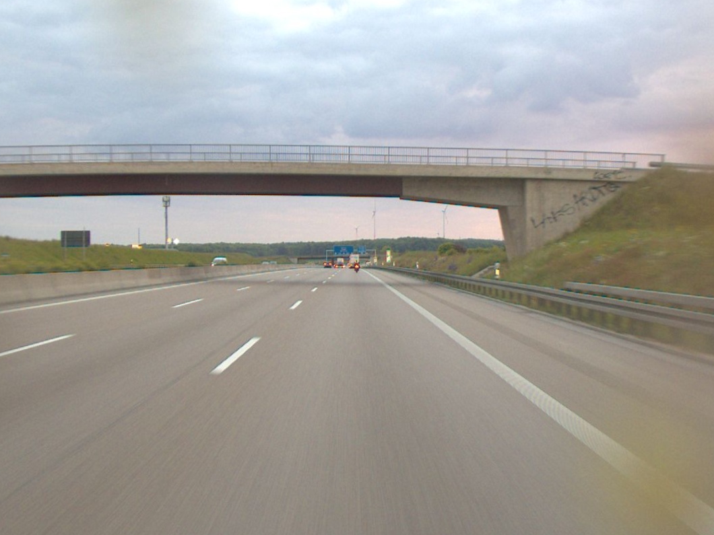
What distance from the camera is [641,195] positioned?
63059mm

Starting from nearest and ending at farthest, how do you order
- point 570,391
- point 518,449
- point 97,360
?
point 518,449
point 570,391
point 97,360

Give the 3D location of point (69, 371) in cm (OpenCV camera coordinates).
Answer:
(-378, 130, 1441)

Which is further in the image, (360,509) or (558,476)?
(558,476)

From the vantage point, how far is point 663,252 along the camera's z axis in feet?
123

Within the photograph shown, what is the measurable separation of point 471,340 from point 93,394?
977 cm

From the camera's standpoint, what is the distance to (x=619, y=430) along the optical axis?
32.3 ft

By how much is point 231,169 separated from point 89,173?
856 cm

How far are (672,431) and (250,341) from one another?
1082 cm

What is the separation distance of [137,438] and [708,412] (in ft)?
19.0

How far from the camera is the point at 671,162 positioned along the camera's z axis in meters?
66.5

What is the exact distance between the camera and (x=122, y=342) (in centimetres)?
1903

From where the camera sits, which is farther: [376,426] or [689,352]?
[689,352]

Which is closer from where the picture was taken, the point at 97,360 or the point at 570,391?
the point at 570,391

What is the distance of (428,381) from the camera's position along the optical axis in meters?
13.6

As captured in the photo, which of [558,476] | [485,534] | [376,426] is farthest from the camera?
[376,426]

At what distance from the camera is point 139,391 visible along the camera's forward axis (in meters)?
12.4

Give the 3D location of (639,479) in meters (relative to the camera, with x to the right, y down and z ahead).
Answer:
(1.99, 1.42, 7.64)

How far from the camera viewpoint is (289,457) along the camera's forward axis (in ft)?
27.3

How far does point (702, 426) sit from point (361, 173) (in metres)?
56.6

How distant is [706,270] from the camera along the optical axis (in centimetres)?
3050

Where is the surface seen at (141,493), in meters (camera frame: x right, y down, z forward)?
(-1.40, 1.39, 7.07)

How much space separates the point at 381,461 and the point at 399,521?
1.84m
